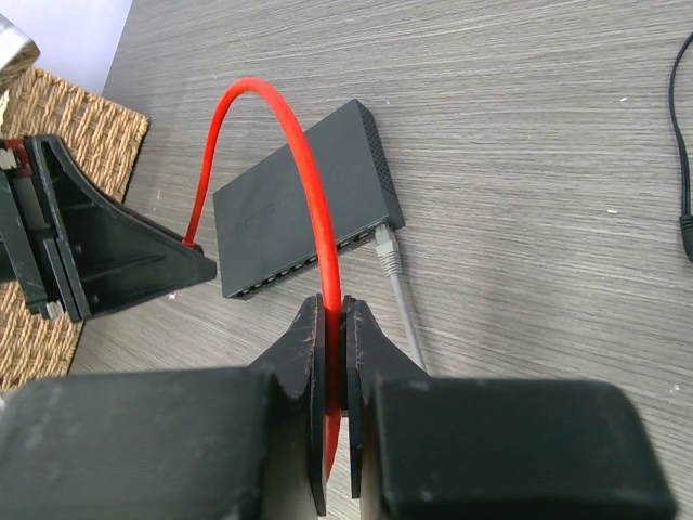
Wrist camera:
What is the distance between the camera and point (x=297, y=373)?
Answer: 8.2 centimetres
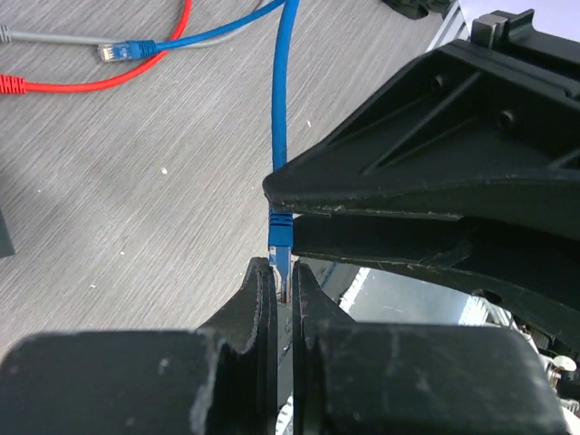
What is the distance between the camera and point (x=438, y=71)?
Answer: 12.5 centimetres
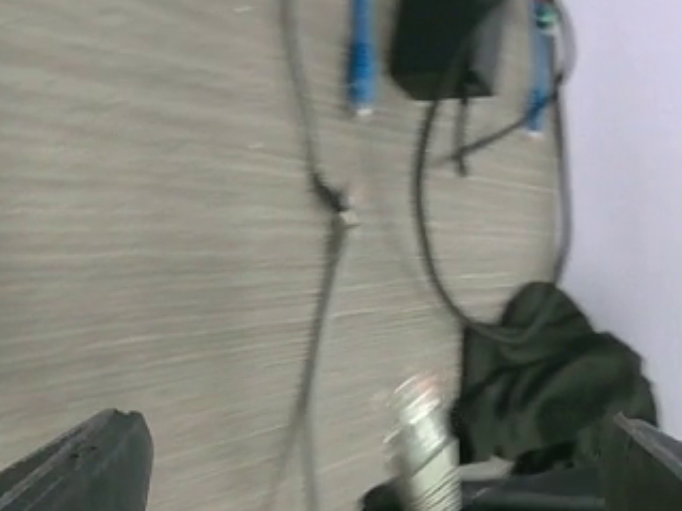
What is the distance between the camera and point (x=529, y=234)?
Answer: 69.9 centimetres
